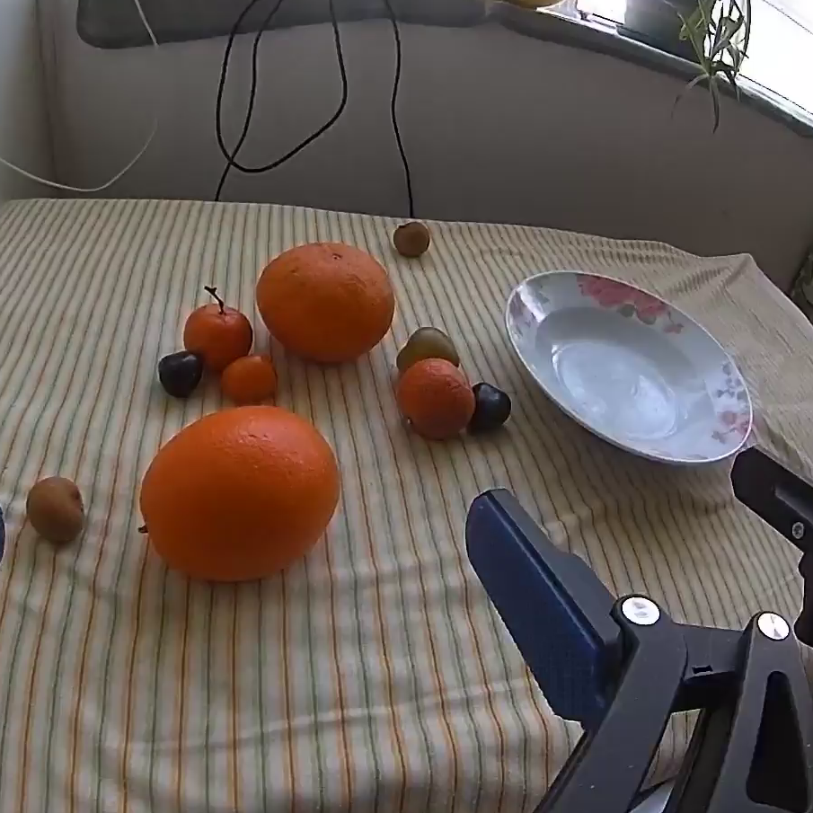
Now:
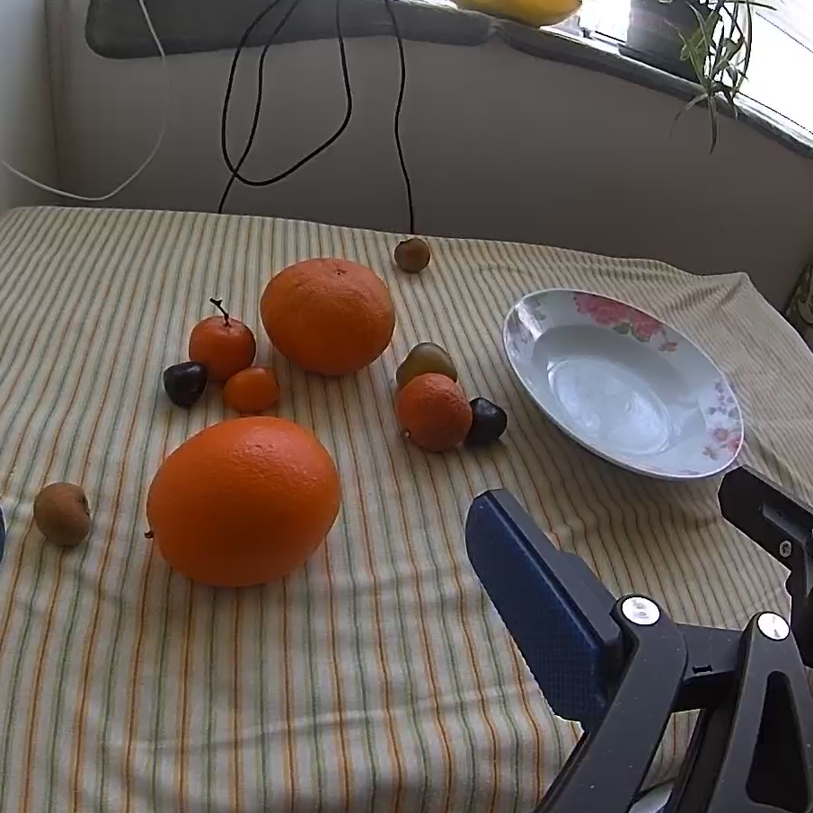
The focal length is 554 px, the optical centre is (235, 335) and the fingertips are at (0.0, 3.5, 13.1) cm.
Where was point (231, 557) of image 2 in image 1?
[228, 552]
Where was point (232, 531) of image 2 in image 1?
[228, 525]
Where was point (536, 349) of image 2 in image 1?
[540, 332]
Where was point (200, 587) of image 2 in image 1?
[197, 582]
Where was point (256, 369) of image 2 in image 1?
[253, 357]
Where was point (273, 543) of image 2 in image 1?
[271, 537]
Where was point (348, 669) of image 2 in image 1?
[349, 665]
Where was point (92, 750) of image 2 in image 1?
[89, 751]
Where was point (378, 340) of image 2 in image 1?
[377, 325]
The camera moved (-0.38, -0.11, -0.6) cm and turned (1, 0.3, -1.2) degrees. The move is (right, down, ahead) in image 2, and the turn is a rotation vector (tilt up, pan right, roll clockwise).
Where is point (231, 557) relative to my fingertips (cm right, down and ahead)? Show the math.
Same point in image 1: (228, 552)
Lens distortion: too large to triangulate
Depth by eye ≈ 18.1 cm
Right of the camera ≈ -0.1 cm
Down from the camera ≈ 7.7 cm
Offset = (right, down, depth) - fingertips = (-0.1, 7.7, 18.1) - (0.0, 3.5, 13.1) = (-0.1, 4.2, 5.0) cm
Between the fingers? no
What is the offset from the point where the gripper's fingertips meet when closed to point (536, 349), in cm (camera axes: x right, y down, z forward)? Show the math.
Same point in image 1: (540, 332)
Lens distortion: too large to triangulate
Depth by eye ≈ 30.5 cm
Right of the camera ≈ 18.6 cm
Down from the camera ≈ 0.8 cm
Offset = (right, down, depth) - fingertips = (18.6, 0.8, 30.5) - (0.0, 3.5, 13.1) = (18.6, -2.7, 17.4) cm
Between the fingers? no
